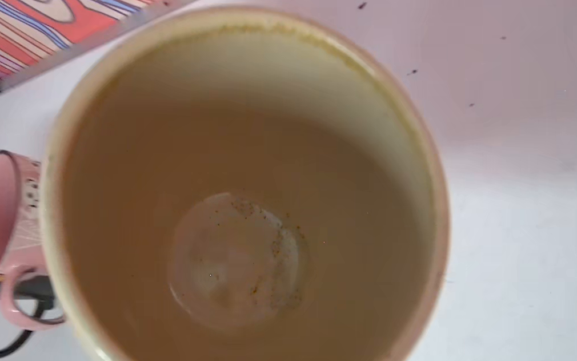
From the viewpoint of this photo, point [499, 293] is 20.9 centimeters away.
The distance from the camera to point [99, 11] is 46.0 centimeters.
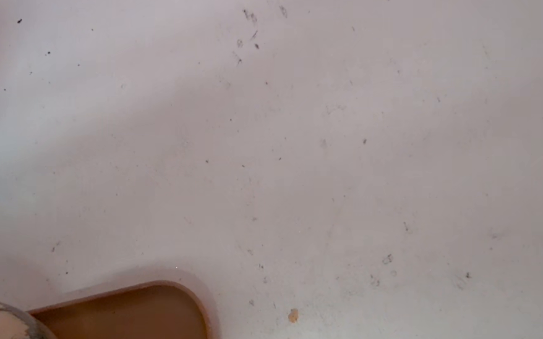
From the viewpoint of this photo, point [367, 290] is 24.9 centimeters away.
The distance from the camera to point [236, 299] is 25.7 centimeters.
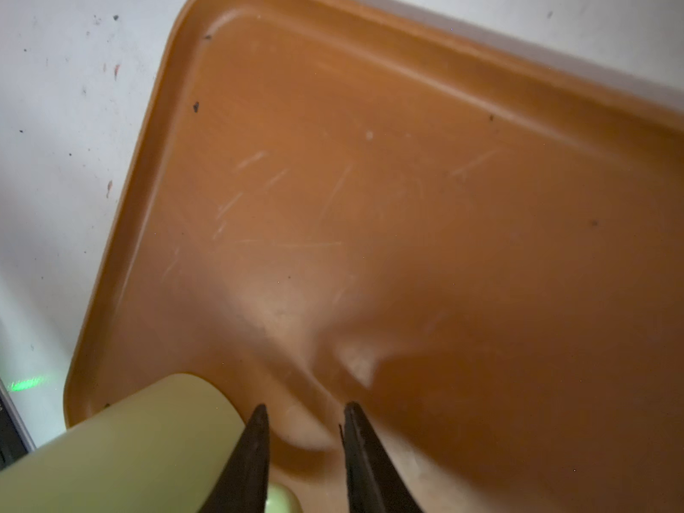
From the viewpoint of this photo, point [566, 212] is 8.9 centimeters away.
The distance from the camera to point [141, 477] is 8.6 centimeters.
